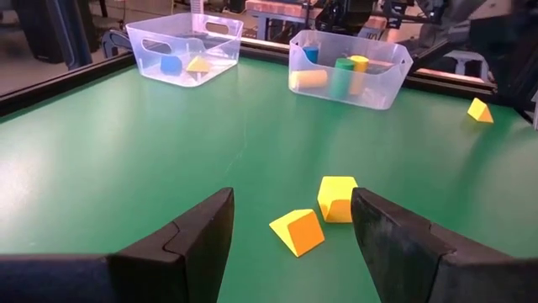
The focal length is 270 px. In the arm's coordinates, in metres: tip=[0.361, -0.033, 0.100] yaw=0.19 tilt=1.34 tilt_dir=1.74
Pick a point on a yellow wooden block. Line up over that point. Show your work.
Yellow wooden block: pixel (298, 228)
Going straight down, the gripper lands: below the image
Error right in the image ≈ 0.019 m
Error up in the image ≈ 0.069 m
Image right, in the arm's axes = (cos(yaw), sin(yaw)) = (cos(0.19), sin(0.19)) = (0.982, 0.189)
Image up, in the arm's axes = (-sin(yaw), cos(yaw)) = (-0.189, 0.982)
Move = error right * image right + error up * image up = 0.019 * (0.982, 0.189) + 0.069 * (-0.189, 0.982) = (0.006, 0.071) m
New position = tip + move = (0.361, -0.033) + (0.006, 0.071) = (0.367, 0.038) m
Distance to move = sqrt(0.006^2 + 0.071^2) = 0.071 m
Lined up to begin with (within 0.02 m)? 0.071 >= 0.02, so no
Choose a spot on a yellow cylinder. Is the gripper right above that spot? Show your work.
Yellow cylinder: pixel (305, 79)
Going straight down, the gripper lands: below the image
Error right in the image ≈ 0.052 m
Error up in the image ≈ 0.377 m
Image right, in the arm's axes = (cos(yaw), sin(yaw)) = (cos(0.19), sin(0.19)) = (0.982, 0.189)
Image up, in the arm's axes = (-sin(yaw), cos(yaw)) = (-0.189, 0.982)
Move = error right * image right + error up * image up = 0.052 * (0.982, 0.189) + 0.377 * (-0.189, 0.982) = (-0.020, 0.380) m
New position = tip + move = (0.361, -0.033) + (-0.020, 0.380) = (0.341, 0.347) m
Distance to move = sqrt((-0.020)^2 + 0.380^2) = 0.381 m
Lined up (within 0.02 m)? 0.381 >= 0.02, so no
